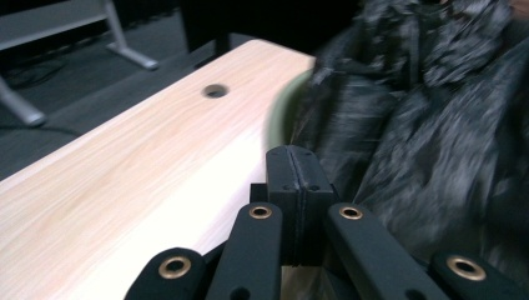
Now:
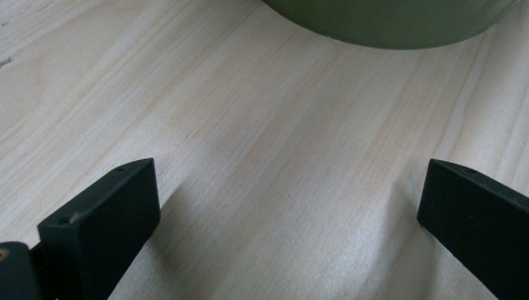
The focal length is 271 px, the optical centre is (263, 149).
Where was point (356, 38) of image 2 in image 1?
out of view
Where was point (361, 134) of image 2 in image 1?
out of view
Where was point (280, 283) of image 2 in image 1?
out of view
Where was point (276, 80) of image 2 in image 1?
out of view
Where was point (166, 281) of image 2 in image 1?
out of view
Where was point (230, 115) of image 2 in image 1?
out of view
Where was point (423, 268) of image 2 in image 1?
out of view
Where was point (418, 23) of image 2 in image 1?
out of view
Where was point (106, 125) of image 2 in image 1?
out of view
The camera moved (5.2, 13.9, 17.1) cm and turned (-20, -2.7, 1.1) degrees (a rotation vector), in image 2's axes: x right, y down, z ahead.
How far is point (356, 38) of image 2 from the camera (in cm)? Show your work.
In image 1: out of view, so can't triangulate
Estimated depth ≈ 12.8 cm
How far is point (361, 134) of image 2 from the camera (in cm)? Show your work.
In image 1: out of view, so can't triangulate
Estimated depth ≈ 11.2 cm
